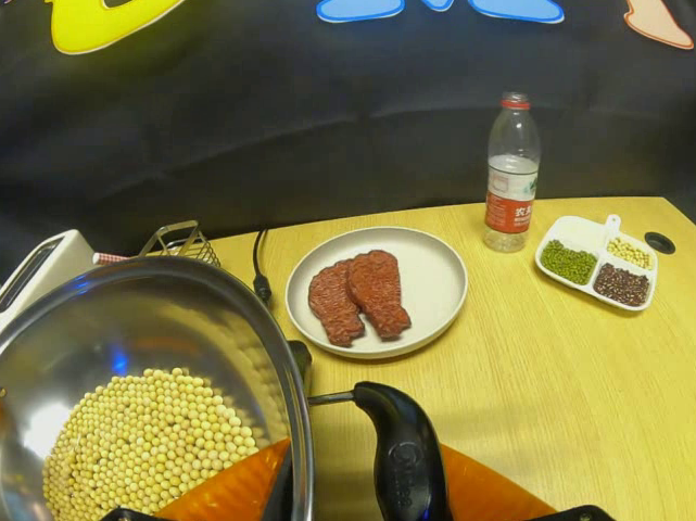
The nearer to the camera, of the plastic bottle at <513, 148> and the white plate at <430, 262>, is the plastic bottle.
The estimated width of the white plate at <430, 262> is 20.9 centimeters.
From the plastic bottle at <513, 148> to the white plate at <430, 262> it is 19.0 centimeters.
